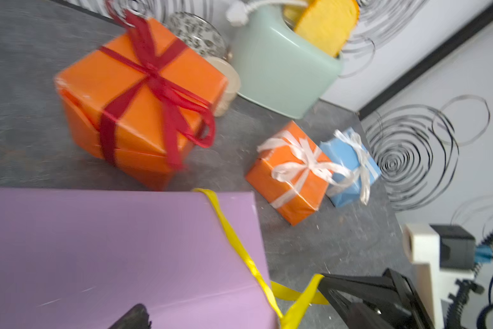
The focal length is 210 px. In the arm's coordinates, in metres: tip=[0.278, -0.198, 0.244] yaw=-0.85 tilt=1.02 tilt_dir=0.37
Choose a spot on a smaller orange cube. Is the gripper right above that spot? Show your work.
Smaller orange cube: pixel (294, 208)
Going straight down, the gripper lands at: (185, 307)
Error right in the image ≈ 0.204 m
Error up in the image ≈ 0.149 m
Image right, in the arm's axes = (cos(yaw), sin(yaw)) = (cos(-0.85), sin(-0.85)) = (0.660, -0.751)
Image up, in the arm's axes = (-sin(yaw), cos(yaw)) = (0.751, 0.660)
Move = error right * image right + error up * image up = 0.204 * (0.660, -0.751) + 0.149 * (0.751, 0.660) = (0.247, -0.055) m
New position = tip + move = (0.278, -0.198) + (0.247, -0.055) = (0.525, -0.253) m
Distance to move = sqrt(0.247^2 + (-0.055)^2) = 0.253 m
Lined up (within 0.02 m)? 0.253 >= 0.02, so no
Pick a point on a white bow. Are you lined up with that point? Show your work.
White bow: pixel (284, 173)
Going straight down, the gripper lands at: (185, 307)
Error right in the image ≈ 0.156 m
Error up in the image ≈ 0.189 m
Image right, in the arm's axes = (cos(yaw), sin(yaw)) = (cos(-0.85), sin(-0.85)) = (0.660, -0.751)
Image up, in the arm's axes = (-sin(yaw), cos(yaw)) = (0.751, 0.660)
Move = error right * image right + error up * image up = 0.156 * (0.660, -0.751) + 0.189 * (0.751, 0.660) = (0.245, 0.008) m
New position = tip + move = (0.278, -0.198) + (0.245, 0.008) = (0.523, -0.190) m
Distance to move = sqrt(0.245^2 + 0.008^2) = 0.245 m
Lined up (within 0.02 m)? 0.245 >= 0.02, so no
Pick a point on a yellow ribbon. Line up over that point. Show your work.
Yellow ribbon: pixel (309, 296)
Going straight down, the gripper lands at: (185, 307)
Error right in the image ≈ 0.135 m
Error up in the image ≈ 0.009 m
Image right, in the arm's axes = (cos(yaw), sin(yaw)) = (cos(-0.85), sin(-0.85)) = (0.660, -0.751)
Image up, in the arm's axes = (-sin(yaw), cos(yaw)) = (0.751, 0.660)
Move = error right * image right + error up * image up = 0.135 * (0.660, -0.751) + 0.009 * (0.751, 0.660) = (0.096, -0.095) m
New position = tip + move = (0.278, -0.198) + (0.096, -0.095) = (0.374, -0.293) m
Distance to move = sqrt(0.096^2 + (-0.095)^2) = 0.135 m
Lined up to begin with (within 0.02 m)? 0.135 >= 0.02, so no
